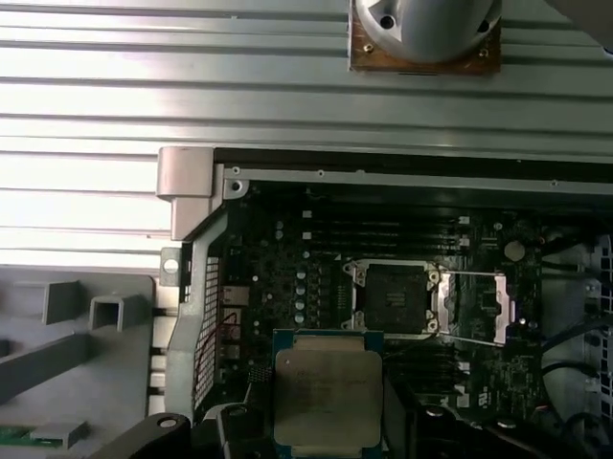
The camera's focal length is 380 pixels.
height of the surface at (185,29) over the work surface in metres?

about 0.000 meters

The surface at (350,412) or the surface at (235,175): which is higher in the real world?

the surface at (350,412)

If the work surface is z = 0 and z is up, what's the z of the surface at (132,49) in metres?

about 0.000 meters

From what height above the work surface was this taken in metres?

about 0.388 meters

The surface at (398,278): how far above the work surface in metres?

about 0.020 meters

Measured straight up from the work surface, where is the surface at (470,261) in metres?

about 0.020 meters

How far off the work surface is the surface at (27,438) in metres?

about 0.021 meters

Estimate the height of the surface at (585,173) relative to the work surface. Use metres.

about 0.170 meters

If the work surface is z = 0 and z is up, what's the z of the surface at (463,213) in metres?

about 0.027 meters

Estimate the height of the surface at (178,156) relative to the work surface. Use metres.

about 0.169 meters

